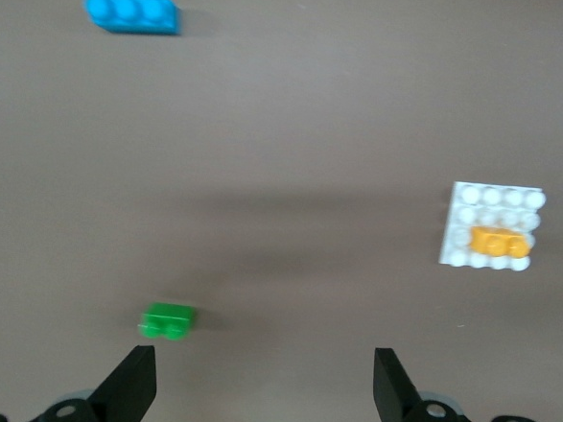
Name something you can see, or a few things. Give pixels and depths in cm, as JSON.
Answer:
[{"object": "small green brick", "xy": [167, 320], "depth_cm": 54.3}]

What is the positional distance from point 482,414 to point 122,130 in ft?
2.448

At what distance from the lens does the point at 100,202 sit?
54.1 cm

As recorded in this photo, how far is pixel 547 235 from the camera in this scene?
1.809ft

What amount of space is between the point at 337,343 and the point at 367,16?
1.583 feet

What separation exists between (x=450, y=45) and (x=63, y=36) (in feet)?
1.665

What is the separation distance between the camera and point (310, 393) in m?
0.621

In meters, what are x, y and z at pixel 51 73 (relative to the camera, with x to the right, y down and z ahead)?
(-0.306, -0.183, 0.500)

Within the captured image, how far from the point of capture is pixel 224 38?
488 millimetres

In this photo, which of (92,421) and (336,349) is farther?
(336,349)

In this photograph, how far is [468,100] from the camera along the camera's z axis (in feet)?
1.657

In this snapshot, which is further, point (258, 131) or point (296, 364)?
point (296, 364)

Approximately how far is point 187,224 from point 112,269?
0.454 feet

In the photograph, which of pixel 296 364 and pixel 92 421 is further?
pixel 296 364

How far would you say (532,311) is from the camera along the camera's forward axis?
58.2 cm

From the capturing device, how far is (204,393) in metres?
0.623

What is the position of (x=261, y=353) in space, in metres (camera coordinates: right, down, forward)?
(-0.033, 0.232, 0.602)

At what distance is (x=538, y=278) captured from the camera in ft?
1.863
